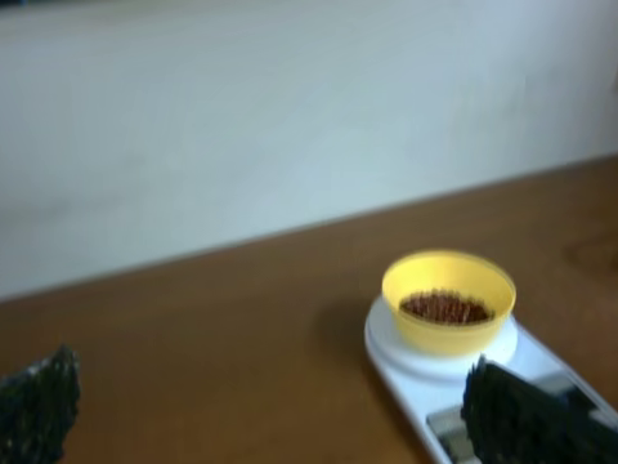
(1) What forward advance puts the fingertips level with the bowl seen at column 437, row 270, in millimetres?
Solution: 320 mm.
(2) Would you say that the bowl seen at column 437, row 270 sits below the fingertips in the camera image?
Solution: No.
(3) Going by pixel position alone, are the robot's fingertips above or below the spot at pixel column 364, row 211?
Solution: The robot's fingertips appear below the spot at pixel column 364, row 211 in the image.
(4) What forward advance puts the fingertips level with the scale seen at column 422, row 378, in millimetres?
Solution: 217 mm.
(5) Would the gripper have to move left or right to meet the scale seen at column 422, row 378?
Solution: Right, that's it.
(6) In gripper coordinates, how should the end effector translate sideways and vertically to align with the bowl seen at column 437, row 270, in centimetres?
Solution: It's 17.3 cm right and 16.4 cm down.
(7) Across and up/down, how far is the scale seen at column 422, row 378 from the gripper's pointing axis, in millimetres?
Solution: It's 134 mm right and 218 mm down.
